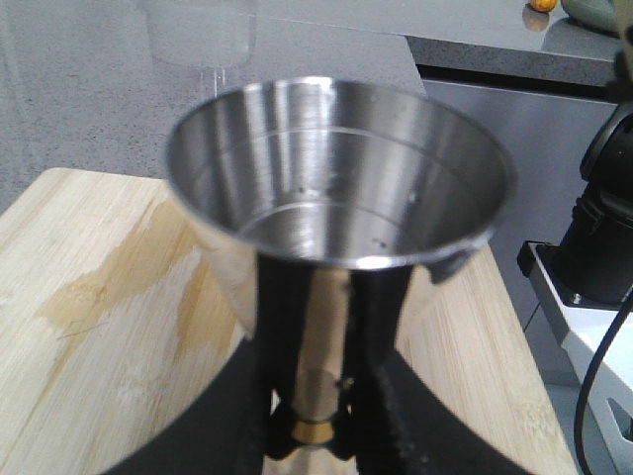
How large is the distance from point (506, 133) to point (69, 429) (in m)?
0.800

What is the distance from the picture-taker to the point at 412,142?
0.103 metres

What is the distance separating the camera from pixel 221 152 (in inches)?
3.80

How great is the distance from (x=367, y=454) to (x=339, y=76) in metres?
0.526

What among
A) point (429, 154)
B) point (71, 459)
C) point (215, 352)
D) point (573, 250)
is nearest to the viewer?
point (429, 154)

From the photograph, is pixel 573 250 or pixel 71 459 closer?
pixel 71 459

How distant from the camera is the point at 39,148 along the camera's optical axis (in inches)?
14.02

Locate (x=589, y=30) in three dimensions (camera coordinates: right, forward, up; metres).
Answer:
(0.497, 0.896, 0.341)

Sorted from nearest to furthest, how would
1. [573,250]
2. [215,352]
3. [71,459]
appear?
[71,459]
[215,352]
[573,250]

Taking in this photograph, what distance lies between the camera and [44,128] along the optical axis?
38.1 centimetres

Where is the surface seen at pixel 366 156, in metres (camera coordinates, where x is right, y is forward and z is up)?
(0.011, 0.109, 0.014)

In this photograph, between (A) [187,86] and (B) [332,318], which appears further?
(A) [187,86]

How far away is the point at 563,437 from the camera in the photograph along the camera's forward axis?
0.197 metres

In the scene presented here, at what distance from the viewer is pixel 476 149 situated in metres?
0.092

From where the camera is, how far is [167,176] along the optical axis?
0.078 m

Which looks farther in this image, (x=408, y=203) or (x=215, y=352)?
(x=215, y=352)

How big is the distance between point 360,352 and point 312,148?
1.98 inches

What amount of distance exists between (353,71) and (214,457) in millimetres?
551

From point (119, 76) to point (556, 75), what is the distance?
2.086 ft

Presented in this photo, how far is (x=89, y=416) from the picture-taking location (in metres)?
0.182

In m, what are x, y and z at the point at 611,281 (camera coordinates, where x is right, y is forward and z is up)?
(0.247, 0.413, -0.054)

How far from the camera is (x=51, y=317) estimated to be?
21.6 cm

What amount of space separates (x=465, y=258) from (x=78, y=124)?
394 mm
